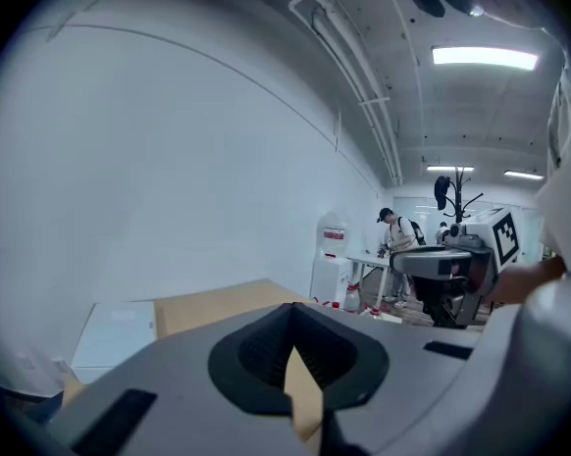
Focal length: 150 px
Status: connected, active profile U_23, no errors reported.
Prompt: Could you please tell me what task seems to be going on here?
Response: A gripper seems to be in use near some cardboard, though the exact task isn't clear.

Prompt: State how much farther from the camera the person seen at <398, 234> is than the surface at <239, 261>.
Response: My estimate is 1.1m.

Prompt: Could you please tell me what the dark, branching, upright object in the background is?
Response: It looks like a coat stand with something dark hanging on it.

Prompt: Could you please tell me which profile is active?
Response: The active profile is U_23.

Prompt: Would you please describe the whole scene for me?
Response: This is a wide-angle view of an indoor workspace with white walls, exposed pipes and bright ceiling lights. A grey and black gripper fills the foreground, with cardboard and a pale box beside the wall. Farther back are a person in a dark cap by a white table, a coat stand and a device with a black-and-white square marker.

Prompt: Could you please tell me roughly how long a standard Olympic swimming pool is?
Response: About 50 metres.

